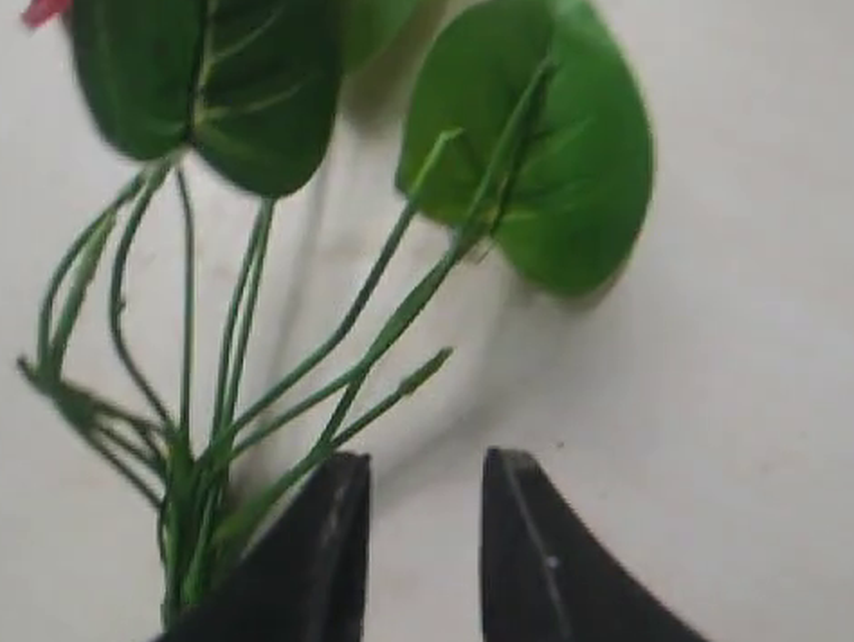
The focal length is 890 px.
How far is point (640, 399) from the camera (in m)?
0.243
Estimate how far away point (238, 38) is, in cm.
22.1
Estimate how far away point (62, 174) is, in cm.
33.4
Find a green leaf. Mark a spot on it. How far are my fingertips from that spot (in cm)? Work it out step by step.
Where the fingertips would meet: pixel (427, 511), depth ≈ 12.0 cm
Green leaf: pixel (528, 73), depth ≈ 26.0 cm
Forward = object depth - fingertip depth = 26.0 - 12.0 = 14.0 cm
Right of the fingertips ≈ 2.9 cm
Down from the fingertips ≈ -9.1 cm
Distance = √(forward² + right² + down²) = √(14.0² + 2.9² + (-9.1)²) = 16.9 cm
